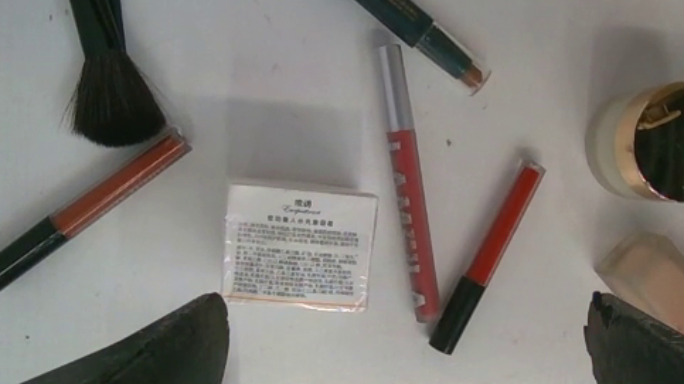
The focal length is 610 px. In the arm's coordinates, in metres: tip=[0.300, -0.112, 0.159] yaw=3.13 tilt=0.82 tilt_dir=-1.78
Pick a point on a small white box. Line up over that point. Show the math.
Small white box: pixel (298, 228)
Where the gripper would land: (359, 261)
Gap right in the image ≈ -0.024 m
Gap up in the image ≈ 0.014 m
Image right, in the arm's axes = (cos(yaw), sin(yaw)) = (cos(3.13), sin(3.13)) = (-1.000, 0.012)
Image up, in the arm's axes = (-sin(yaw), cos(yaw)) = (-0.012, -1.000)
Move = gap right × image right + gap up × image up = -0.024 × (-1.000, 0.012) + 0.014 × (-0.012, -1.000) = (0.024, -0.014) m
Target = tip + move = (0.300, -0.112) + (0.024, -0.014) = (0.324, -0.126) m
Length of the move = √(0.024² + (-0.014)²) = 0.028 m
Lined up to begin with (within 0.02 m)? 0.028 ≥ 0.02, so no
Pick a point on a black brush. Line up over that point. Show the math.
Black brush: pixel (119, 119)
Where the gripper would land: (359, 261)
Gap right in the image ≈ -0.097 m
Gap up in the image ≈ 0.059 m
Image right, in the arm's axes = (cos(yaw), sin(yaw)) = (cos(3.13), sin(3.13)) = (-1.000, 0.012)
Image up, in the arm's axes = (-sin(yaw), cos(yaw)) = (-0.012, -1.000)
Move = gap right × image right + gap up × image up = -0.097 × (-1.000, 0.012) + 0.059 × (-0.012, -1.000) = (0.096, -0.060) m
Target = tip + move = (0.300, -0.112) + (0.096, -0.060) = (0.396, -0.172) m
Length of the move = √(0.096² + (-0.060)²) = 0.113 m
Lined up to begin with (within 0.02 m)? 0.113 ≥ 0.02, so no
